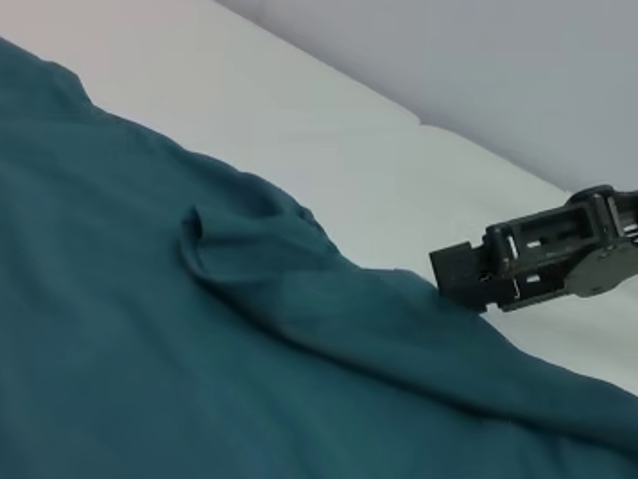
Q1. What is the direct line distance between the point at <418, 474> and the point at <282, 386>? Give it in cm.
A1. 6.0

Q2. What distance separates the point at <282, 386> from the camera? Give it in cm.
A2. 40.3

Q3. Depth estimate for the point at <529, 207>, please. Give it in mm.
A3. 755

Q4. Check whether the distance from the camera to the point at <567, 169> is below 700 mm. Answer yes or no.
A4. No

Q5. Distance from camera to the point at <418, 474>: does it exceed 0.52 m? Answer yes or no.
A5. No

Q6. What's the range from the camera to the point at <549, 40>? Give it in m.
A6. 0.835

